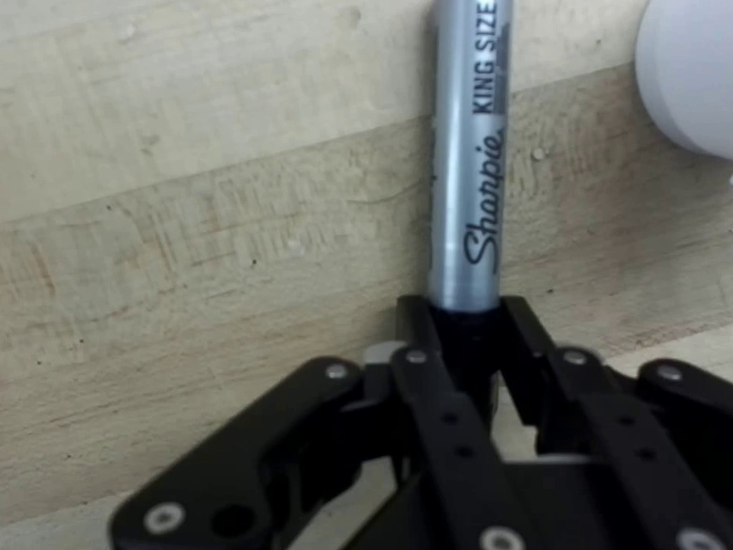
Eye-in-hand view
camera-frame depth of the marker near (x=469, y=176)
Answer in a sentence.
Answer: The camera is 15.1 cm from the marker near (x=469, y=176).
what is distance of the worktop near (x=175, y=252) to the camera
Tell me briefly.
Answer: Somewhere near 16.9 cm.
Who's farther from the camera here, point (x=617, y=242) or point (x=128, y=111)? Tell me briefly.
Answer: Probably point (x=617, y=242).
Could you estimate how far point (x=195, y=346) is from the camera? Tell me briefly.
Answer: Close to 17.6 cm.
